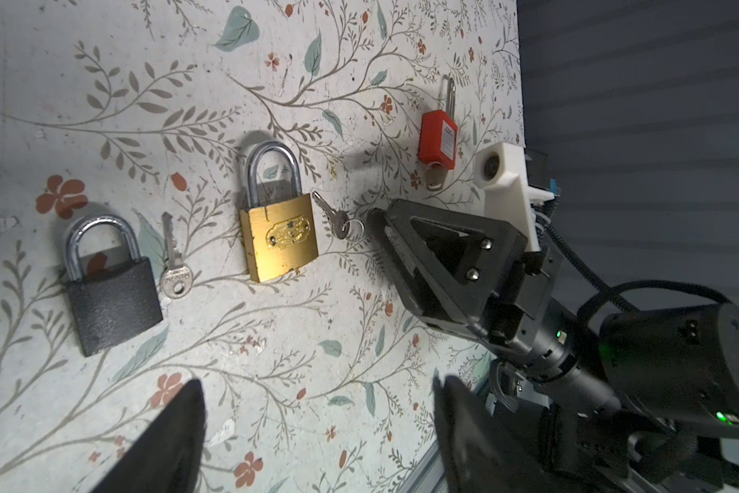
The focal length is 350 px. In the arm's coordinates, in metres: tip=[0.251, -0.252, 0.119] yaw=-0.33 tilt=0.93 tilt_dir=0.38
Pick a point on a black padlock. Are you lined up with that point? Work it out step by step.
Black padlock: at (112, 303)
Going straight down, the gripper lands at: (158, 324)
Gap right in the image ≈ -0.024 m
Gap up in the image ≈ 0.015 m
Image right, in the arm's axes = (cos(yaw), sin(yaw)) = (cos(-0.33), sin(-0.33)) = (0.946, -0.324)
Image up, in the arm's axes = (-sin(yaw), cos(yaw)) = (0.324, 0.946)
Move = gap right × image right + gap up × image up = -0.024 × (0.946, -0.324) + 0.015 × (0.324, 0.946) = (-0.018, 0.022) m
New position = tip + move = (0.251, -0.252) + (-0.018, 0.022) = (0.233, -0.230) m
Length of the move = √((-0.018)² + 0.022²) = 0.028 m
Lined up (within 0.02 m)? 0.028 ≥ 0.02, so no
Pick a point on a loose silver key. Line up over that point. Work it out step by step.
Loose silver key: at (174, 276)
Going straight down, the gripper lands at: (158, 324)
Gap right in the image ≈ 0.006 m
Gap up in the image ≈ 0.021 m
Image right, in the arm's axes = (cos(yaw), sin(yaw)) = (cos(-0.33), sin(-0.33)) = (0.946, -0.324)
Image up, in the arm's axes = (-sin(yaw), cos(yaw)) = (0.324, 0.946)
Move = gap right × image right + gap up × image up = 0.006 × (0.946, -0.324) + 0.021 × (0.324, 0.946) = (0.012, 0.018) m
New position = tip + move = (0.251, -0.252) + (0.012, 0.018) = (0.263, -0.234) m
Length of the move = √(0.012² + 0.018²) = 0.022 m
Lined up already (within 0.02 m)? 0.022 ≥ 0.02, so no
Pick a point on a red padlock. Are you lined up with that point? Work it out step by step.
Red padlock: at (438, 142)
Going straight down, the gripper lands at: (158, 324)
Gap right in the image ≈ 0.241 m
Gap up in the image ≈ 0.116 m
Image right, in the arm's axes = (cos(yaw), sin(yaw)) = (cos(-0.33), sin(-0.33)) = (0.946, -0.324)
Image up, in the arm's axes = (-sin(yaw), cos(yaw)) = (0.324, 0.946)
Move = gap right × image right + gap up × image up = 0.241 × (0.946, -0.324) + 0.116 × (0.324, 0.946) = (0.266, 0.032) m
New position = tip + move = (0.251, -0.252) + (0.266, 0.032) = (0.517, -0.220) m
Length of the move = √(0.266² + 0.032²) = 0.268 m
Lined up (within 0.02 m)? 0.268 ≥ 0.02, so no
